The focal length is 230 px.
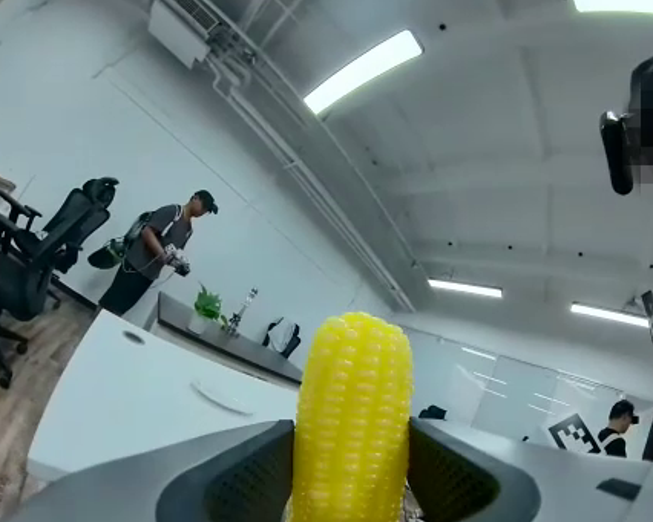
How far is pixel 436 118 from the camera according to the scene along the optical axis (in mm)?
2436

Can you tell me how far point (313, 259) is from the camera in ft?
12.34

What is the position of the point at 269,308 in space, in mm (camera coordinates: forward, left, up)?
(3304, 847, -677)

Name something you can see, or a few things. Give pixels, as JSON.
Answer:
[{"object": "corn cob", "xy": [350, 461]}]

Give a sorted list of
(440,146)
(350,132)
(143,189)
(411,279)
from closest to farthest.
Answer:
(143,189)
(440,146)
(350,132)
(411,279)

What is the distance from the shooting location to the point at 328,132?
249.9cm

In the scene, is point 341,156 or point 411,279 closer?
point 341,156

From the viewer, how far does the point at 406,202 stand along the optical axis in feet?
12.49

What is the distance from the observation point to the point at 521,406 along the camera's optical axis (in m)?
2.29

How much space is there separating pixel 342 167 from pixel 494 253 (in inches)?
109.89

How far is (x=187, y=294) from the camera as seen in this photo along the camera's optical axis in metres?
2.67

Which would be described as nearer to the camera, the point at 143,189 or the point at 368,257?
the point at 143,189

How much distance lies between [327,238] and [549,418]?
14.714 feet

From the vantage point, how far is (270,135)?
2693 mm

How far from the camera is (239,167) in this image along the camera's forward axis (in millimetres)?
3017

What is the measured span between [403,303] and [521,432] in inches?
124.78

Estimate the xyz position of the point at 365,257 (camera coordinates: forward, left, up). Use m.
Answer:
(3.876, -0.652, 0.060)

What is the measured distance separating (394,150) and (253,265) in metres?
2.54
